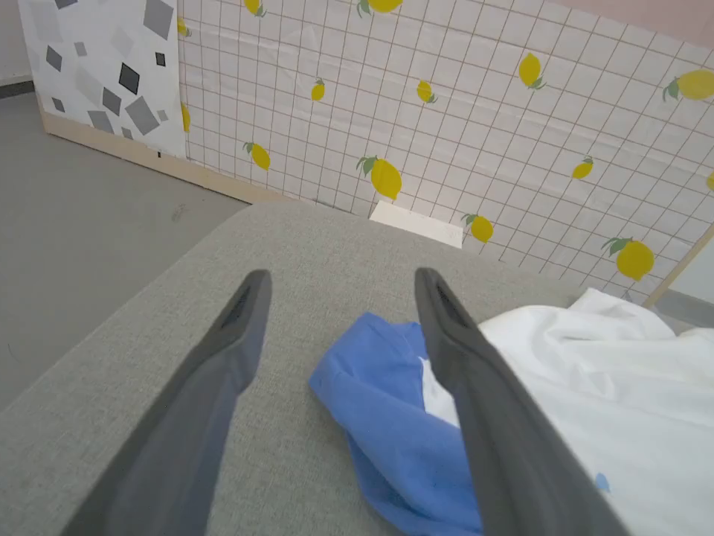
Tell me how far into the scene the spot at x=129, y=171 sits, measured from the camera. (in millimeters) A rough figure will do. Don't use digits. One thousand ninety millimetres
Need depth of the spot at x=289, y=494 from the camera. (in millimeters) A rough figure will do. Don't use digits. One hundred eighty-three millimetres
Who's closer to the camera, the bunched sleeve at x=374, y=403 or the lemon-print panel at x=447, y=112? The bunched sleeve
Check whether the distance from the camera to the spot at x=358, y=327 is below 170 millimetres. No
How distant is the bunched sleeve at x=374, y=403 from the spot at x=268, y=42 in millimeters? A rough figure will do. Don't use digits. Eight hundred sixty-three millimetres
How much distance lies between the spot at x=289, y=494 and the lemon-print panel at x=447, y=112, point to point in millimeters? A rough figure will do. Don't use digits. Seven hundred ninety millimetres
